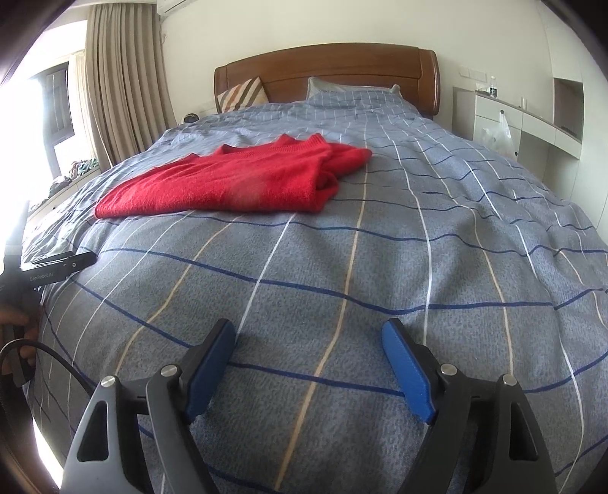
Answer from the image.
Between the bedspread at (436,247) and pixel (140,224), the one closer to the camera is the bedspread at (436,247).
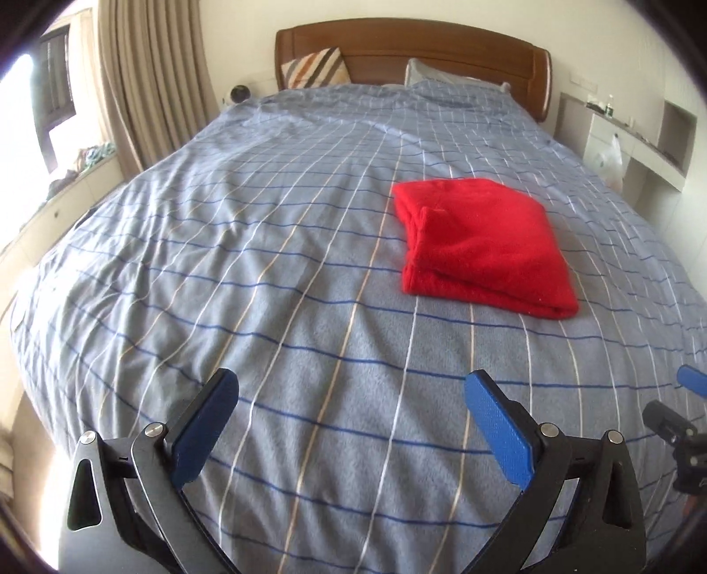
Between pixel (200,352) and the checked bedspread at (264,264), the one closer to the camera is pixel (200,352).
